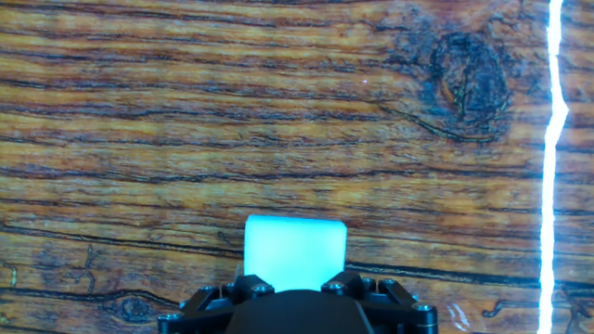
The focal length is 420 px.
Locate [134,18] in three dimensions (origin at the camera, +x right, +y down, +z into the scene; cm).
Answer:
(-12.2, -11.4, 30.9)

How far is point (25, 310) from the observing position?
31.2cm

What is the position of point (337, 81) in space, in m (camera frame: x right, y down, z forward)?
(0.027, -0.069, 0.314)

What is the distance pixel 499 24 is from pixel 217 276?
284 millimetres

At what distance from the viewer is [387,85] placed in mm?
315

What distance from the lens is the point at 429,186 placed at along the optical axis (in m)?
0.32

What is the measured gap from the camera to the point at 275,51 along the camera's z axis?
312 mm

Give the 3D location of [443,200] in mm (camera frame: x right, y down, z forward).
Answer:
(108, 21, 318)

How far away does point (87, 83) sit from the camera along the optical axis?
30.9 cm

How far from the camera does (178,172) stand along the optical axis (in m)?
0.31

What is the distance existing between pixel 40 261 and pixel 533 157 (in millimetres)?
377

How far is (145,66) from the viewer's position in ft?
1.02

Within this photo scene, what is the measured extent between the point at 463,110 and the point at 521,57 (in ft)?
0.19

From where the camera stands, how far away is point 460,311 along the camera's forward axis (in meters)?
0.32

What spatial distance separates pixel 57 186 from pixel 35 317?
10.0 centimetres

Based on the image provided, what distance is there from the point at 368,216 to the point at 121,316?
199 millimetres

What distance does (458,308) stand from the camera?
32.0cm

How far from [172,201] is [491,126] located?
0.808 ft
